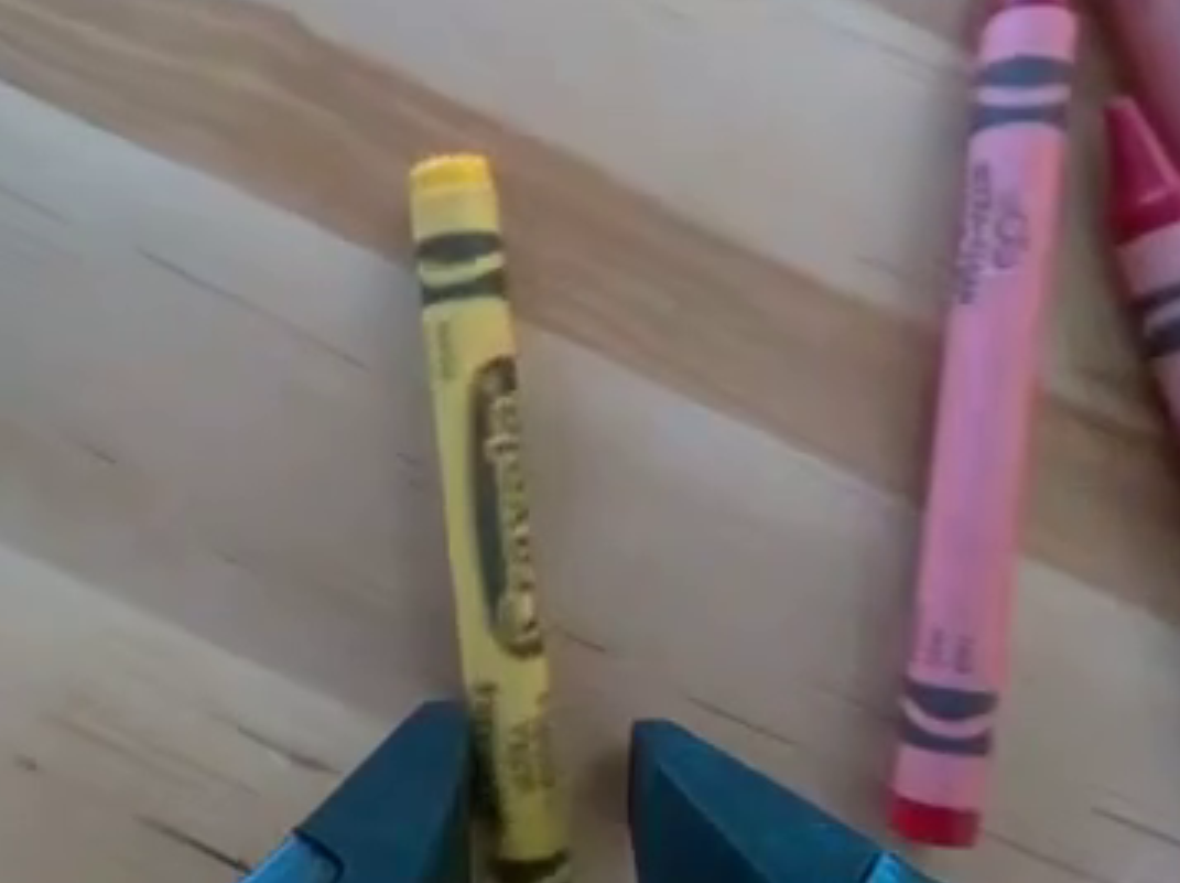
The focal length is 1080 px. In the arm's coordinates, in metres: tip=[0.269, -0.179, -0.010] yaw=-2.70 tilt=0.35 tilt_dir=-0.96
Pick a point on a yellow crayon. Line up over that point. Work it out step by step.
Yellow crayon: at (494, 606)
Where the gripper would land: (573, 755)
Error right in the image ≈ -0.007 m
Error up in the image ≈ 0.016 m
Image right, in the arm's axes = (cos(yaw), sin(yaw)) = (cos(-2.70), sin(-2.70)) = (-0.904, -0.427)
Image up, in the arm's axes = (-sin(yaw), cos(yaw)) = (0.427, -0.904)
Move = error right × image right + error up × image up = -0.007 × (-0.904, -0.427) + 0.016 × (0.427, -0.904) = (0.013, -0.011) m
New position = tip + move = (0.269, -0.179) + (0.013, -0.011) = (0.282, -0.190) m
Distance to move = √(0.013² + (-0.011)²) = 0.017 m
Lined up already (within 0.02 m)? 0.017 < 0.02, so yes
